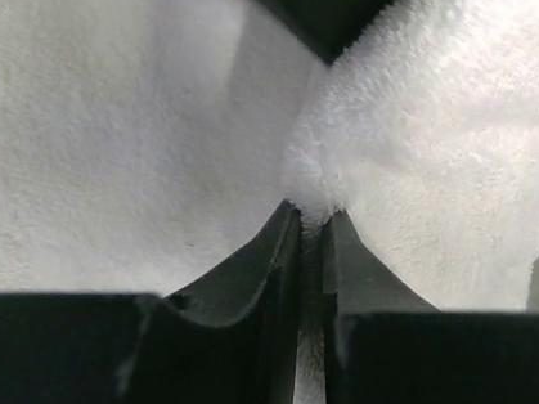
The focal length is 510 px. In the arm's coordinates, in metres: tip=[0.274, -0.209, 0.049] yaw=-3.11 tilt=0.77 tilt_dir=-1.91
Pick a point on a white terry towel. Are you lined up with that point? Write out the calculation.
White terry towel: pixel (450, 130)
Spot straight below the gripper: (313, 209)
Error right in the picture ~ 0.048 m
Error up in the picture ~ 0.023 m
Picture right, in the arm's axes = (cos(yaw), sin(yaw)) = (cos(-3.11), sin(-3.11)) = (-1.000, -0.032)
Picture up, in the arm's axes = (-sin(yaw), cos(yaw)) = (0.032, -1.000)
Move = error right * picture right + error up * picture up = 0.048 * (-1.000, -0.032) + 0.023 * (0.032, -1.000) = (-0.047, -0.025) m
New position = tip + move = (0.274, -0.209) + (-0.047, -0.025) = (0.227, -0.234) m
Length of the move = sqrt((-0.047)**2 + (-0.025)**2) = 0.053 m
Lined up (within 0.02 m)? 0.053 >= 0.02, so no
